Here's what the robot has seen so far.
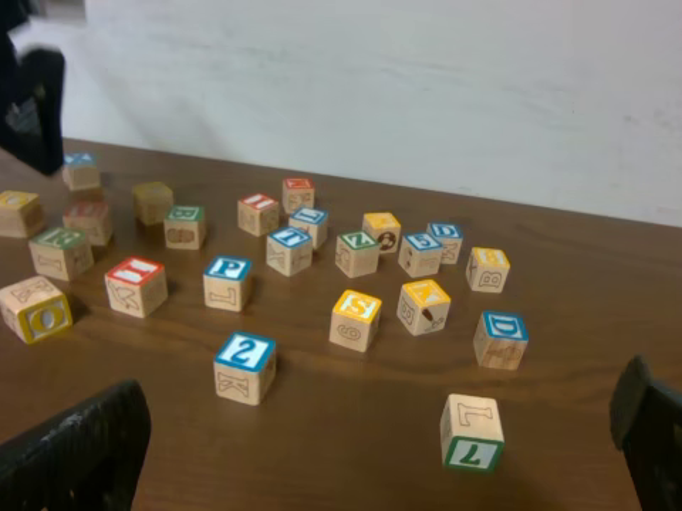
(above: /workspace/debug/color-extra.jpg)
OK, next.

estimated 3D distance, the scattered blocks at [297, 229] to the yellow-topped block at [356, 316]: 4.9 inches
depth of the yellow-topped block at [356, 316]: 13.1 inches
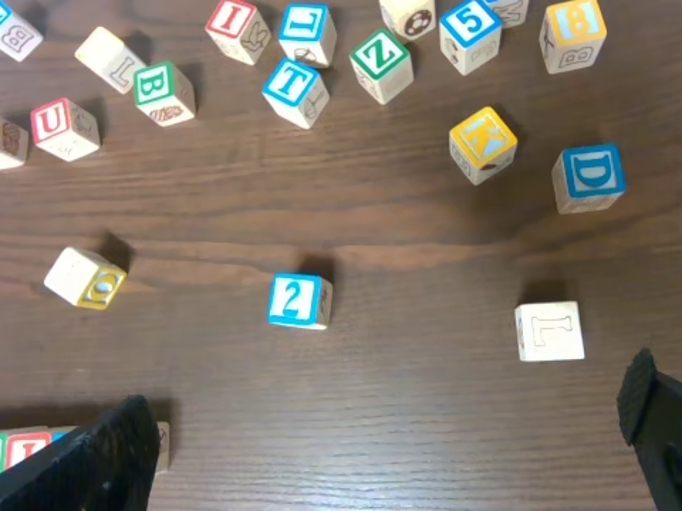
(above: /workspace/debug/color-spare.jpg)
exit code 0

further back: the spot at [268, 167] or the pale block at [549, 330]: the spot at [268, 167]
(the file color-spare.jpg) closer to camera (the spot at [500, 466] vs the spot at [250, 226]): the spot at [500, 466]
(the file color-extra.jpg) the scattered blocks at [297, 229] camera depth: 16.7 inches
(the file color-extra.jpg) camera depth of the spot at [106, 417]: 3.3 inches
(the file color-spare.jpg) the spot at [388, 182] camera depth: 12.2 inches
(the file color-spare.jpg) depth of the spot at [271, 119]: 13.4 inches
